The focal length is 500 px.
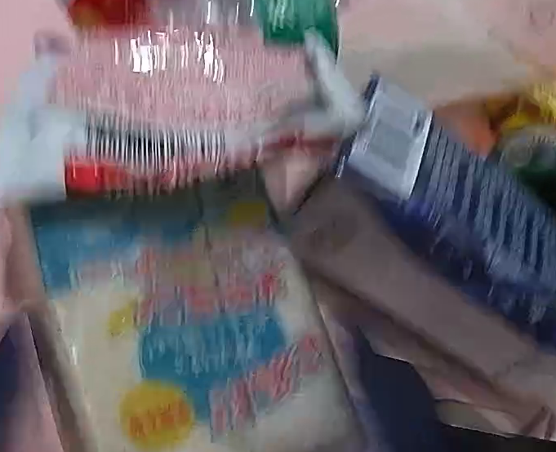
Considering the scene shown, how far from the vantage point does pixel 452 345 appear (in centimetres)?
16.4

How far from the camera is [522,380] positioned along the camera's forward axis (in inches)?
6.44

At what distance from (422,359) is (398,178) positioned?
0.250 feet

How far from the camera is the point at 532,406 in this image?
184mm

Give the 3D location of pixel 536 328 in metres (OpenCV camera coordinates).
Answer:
(0.081, 0.032, 0.139)

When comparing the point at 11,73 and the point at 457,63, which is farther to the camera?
the point at 457,63

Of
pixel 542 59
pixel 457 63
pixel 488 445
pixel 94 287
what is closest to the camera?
pixel 488 445

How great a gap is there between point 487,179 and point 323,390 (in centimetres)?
7.8

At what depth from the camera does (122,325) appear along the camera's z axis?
102 millimetres

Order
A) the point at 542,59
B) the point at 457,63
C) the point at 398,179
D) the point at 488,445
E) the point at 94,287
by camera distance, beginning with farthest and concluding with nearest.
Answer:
the point at 542,59 → the point at 457,63 → the point at 398,179 → the point at 94,287 → the point at 488,445

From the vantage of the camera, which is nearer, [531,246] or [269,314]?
[269,314]

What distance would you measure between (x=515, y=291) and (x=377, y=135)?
0.061 meters

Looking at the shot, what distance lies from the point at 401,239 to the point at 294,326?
0.041m

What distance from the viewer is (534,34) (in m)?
0.197

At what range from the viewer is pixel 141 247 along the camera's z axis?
0.109m

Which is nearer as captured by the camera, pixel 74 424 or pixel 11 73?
pixel 74 424

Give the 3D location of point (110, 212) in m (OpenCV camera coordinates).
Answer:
(-0.038, -0.003, 0.110)

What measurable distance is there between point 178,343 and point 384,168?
67 mm

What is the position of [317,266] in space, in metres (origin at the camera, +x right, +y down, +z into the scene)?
(0.013, 0.013, 0.162)

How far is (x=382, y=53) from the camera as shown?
0.162 meters

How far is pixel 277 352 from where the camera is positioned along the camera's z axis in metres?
0.110

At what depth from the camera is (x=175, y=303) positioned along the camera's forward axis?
0.107m
